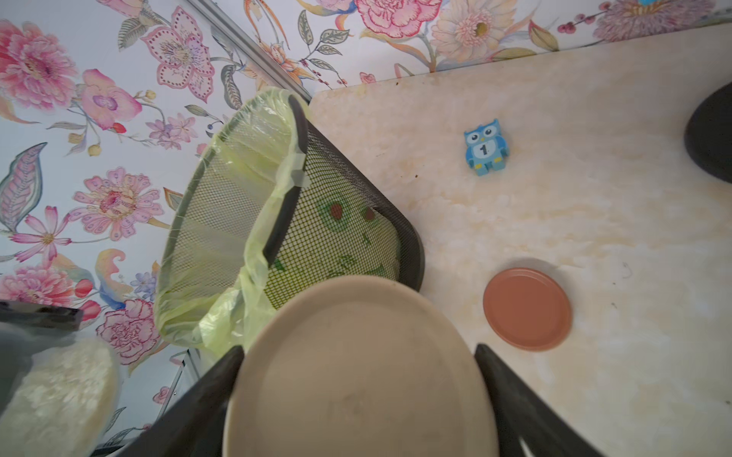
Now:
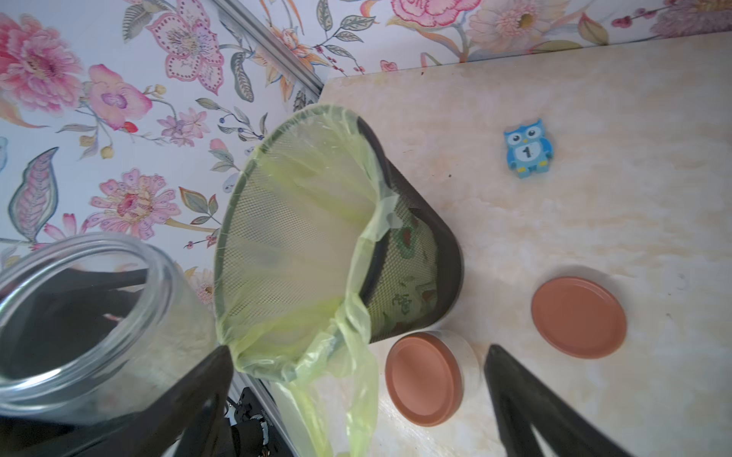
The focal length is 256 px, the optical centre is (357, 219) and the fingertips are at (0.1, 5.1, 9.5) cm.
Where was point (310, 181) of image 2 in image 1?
[267, 169]
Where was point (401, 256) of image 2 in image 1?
[328, 228]
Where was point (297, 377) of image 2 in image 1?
[202, 334]
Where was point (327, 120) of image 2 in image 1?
[272, 105]
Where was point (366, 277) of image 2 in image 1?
[272, 233]
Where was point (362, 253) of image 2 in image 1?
[272, 211]
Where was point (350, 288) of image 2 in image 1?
[253, 241]
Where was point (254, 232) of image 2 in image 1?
[212, 219]
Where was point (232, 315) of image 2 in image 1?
[173, 291]
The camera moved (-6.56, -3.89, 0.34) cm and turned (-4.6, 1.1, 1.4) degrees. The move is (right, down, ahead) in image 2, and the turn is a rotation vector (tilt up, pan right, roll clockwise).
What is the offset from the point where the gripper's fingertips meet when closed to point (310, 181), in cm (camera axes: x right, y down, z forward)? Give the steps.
Match in image 1: (267, 169)
Lens distortion: small
With the camera's turn undone = (267, 169) rotated by (4.6, -1.1, -1.4) degrees = (258, 149)
Shift in x = 258 - 310 = -52 px
Pixels from centre = 258 - 357 = -99 px
Depth = (focal length * move right - pixels from centre * move ahead) / shift = (256 * (-6.56) - (-99) * 0.34) / (-52) = (-1679.36 - (-33.66)) / (-52) = -1645.7 / (-52) = 31.6 cm
Right of the camera: about -5.9 cm
Down from the camera: about -4.4 cm
From the fingertips = (right, down, depth) - fingertips = (-5.9, -4.4, 31.6) - (0.1, 5.1, 9.5) = (-6.0, -9.5, 22.1) cm
Would closing now pinch that exact spot? no
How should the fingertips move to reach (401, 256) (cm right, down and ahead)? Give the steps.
Match in image 1: (328, 228)
Lens distortion: small
With the camera's turn undone = (328, 228) rotated by (4.6, -1.1, -1.4) degrees = (323, 208)
Shift in x = 323 - 401 = -78 px
Pixels from centre = 323 - 357 = -34 px
Depth = (focal length * move right - pixels from centre * move ahead) / shift = (256 * (-6.56) - (-34) * 0.34) / (-78) = (-1679.36 - (-11.56)) / (-78) = -1667.8 / (-78) = 21.4 cm
Right of the camera: about 3.7 cm
Down from the camera: about 2.9 cm
From the fingertips = (right, down, depth) - fingertips = (3.7, 2.9, 21.4) - (0.1, 5.1, 9.5) = (3.6, -2.2, 11.9) cm
Would closing now pinch that exact spot? no
